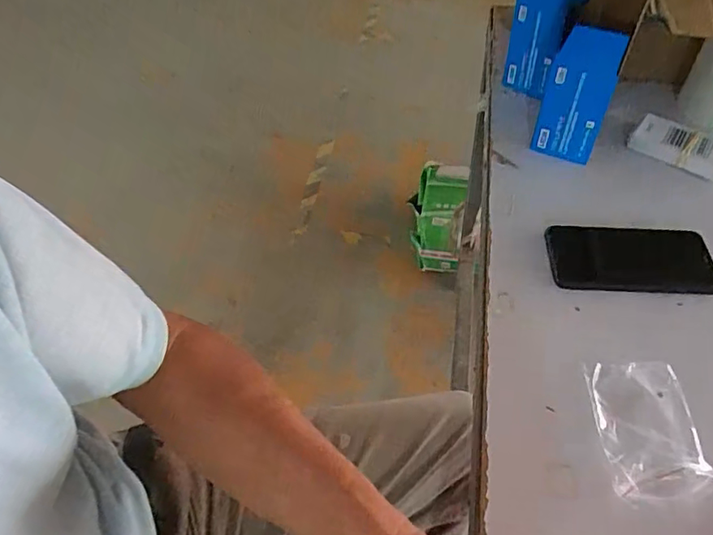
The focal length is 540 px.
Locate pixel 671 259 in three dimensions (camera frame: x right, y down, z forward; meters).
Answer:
(0.310, -0.008, 0.505)

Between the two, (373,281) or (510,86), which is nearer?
(510,86)

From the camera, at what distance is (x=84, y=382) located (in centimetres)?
33.3

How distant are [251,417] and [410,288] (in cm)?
118.7

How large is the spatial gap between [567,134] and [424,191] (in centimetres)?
96.5

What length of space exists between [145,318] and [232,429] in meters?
0.093

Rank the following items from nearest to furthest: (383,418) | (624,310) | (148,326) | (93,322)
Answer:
(93,322) < (148,326) < (624,310) < (383,418)

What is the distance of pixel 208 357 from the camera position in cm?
38.2

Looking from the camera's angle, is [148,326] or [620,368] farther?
[620,368]

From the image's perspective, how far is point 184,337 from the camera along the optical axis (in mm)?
393

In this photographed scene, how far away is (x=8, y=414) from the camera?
28.2 centimetres

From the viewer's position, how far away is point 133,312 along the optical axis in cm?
35.7

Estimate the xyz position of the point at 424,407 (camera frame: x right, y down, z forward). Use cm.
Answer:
(8.3, 16.8, 64.8)

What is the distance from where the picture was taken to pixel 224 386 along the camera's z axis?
364 millimetres

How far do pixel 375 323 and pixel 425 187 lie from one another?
43.8 cm

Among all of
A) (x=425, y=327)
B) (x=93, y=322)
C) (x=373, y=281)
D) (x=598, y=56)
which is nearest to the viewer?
(x=93, y=322)

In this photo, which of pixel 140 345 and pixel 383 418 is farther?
pixel 383 418

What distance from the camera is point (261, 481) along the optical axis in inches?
13.20

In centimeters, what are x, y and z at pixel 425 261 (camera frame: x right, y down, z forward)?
(19.5, -1.9, 149.9)

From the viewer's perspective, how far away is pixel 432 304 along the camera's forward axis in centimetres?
144.0

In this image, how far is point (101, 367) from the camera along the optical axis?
33.2 centimetres

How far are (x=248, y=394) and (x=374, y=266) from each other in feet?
4.241

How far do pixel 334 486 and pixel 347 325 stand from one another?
1248mm
